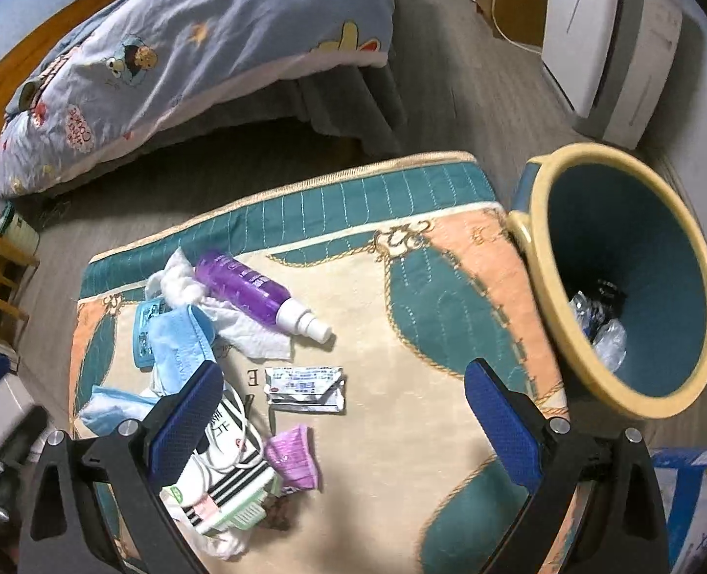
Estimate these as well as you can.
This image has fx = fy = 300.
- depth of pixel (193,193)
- 65 cm.
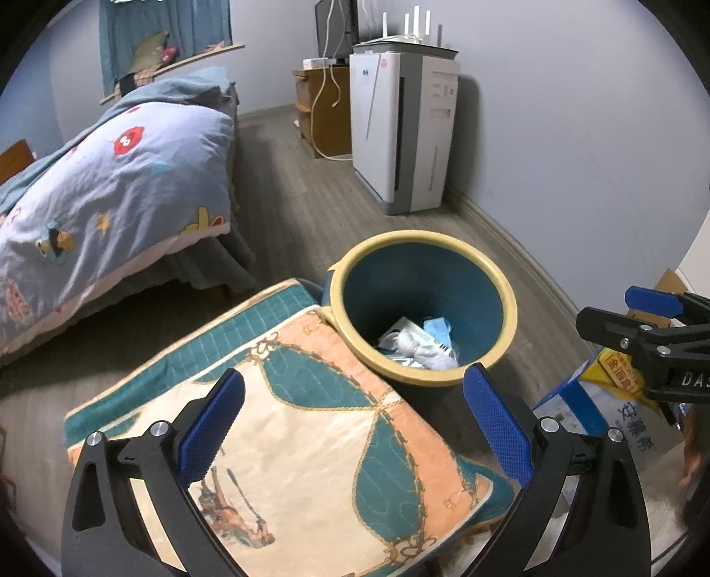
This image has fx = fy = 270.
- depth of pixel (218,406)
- 8 cm.
